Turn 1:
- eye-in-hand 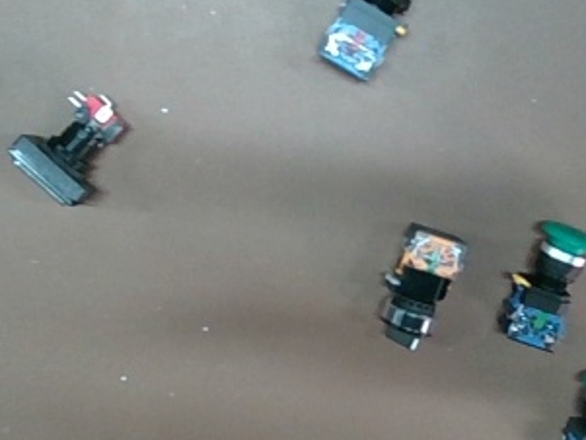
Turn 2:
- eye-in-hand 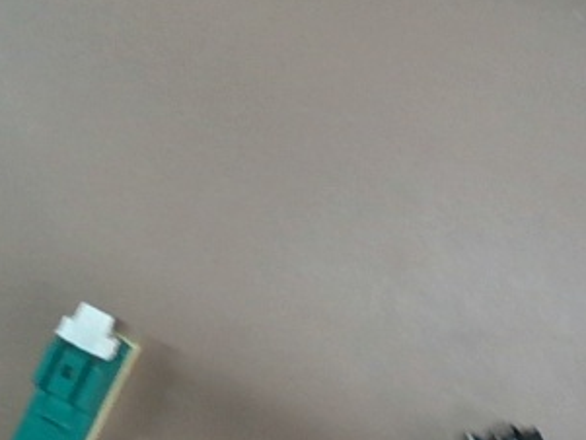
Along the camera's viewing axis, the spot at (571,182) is 19.9 inches out.
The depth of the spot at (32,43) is 22.4 inches.
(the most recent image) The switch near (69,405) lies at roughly 19.4 inches from the camera.
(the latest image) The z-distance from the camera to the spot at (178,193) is 21.2 inches.
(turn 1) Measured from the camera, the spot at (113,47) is 18.5 inches away.
